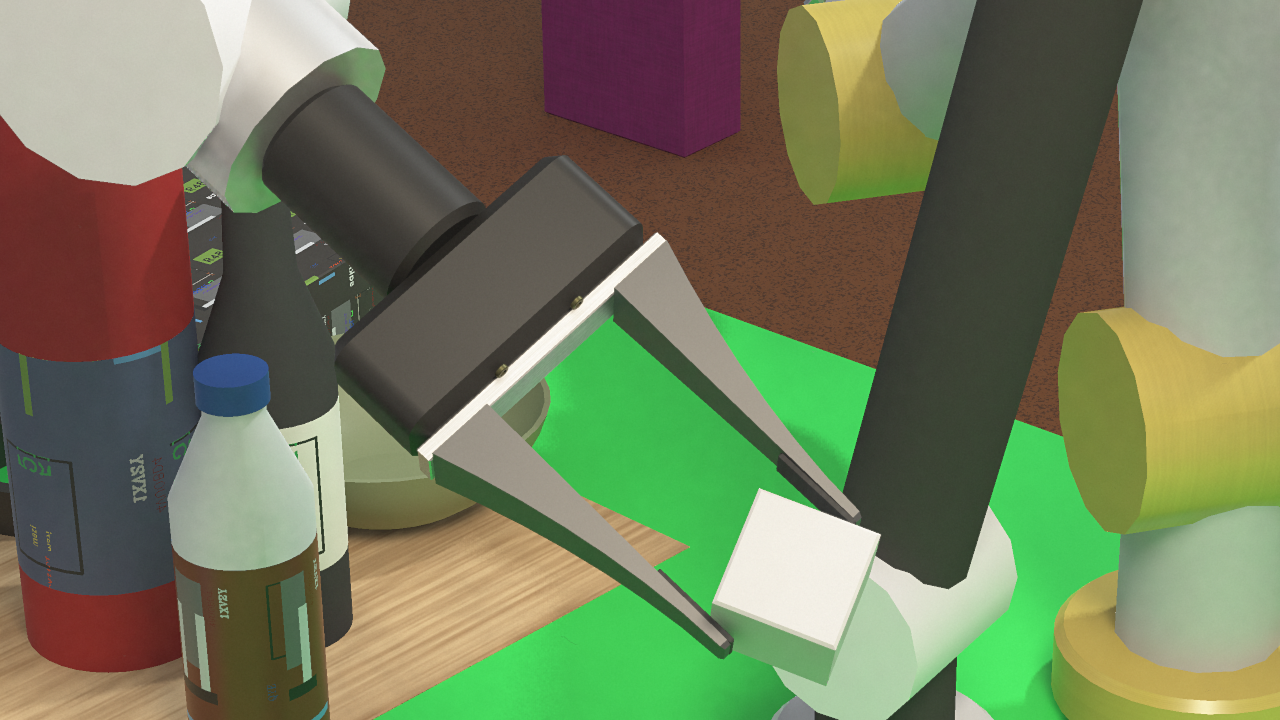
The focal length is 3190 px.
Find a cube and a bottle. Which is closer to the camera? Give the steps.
Cube: at (794, 585), depth ≈ 99.0 cm
Bottle: at (246, 557), depth ≈ 127.6 cm
Depths: 99.0 < 127.6
Closer: cube
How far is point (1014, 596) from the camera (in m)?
1.47
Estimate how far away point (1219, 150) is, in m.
1.26
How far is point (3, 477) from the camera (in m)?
1.58
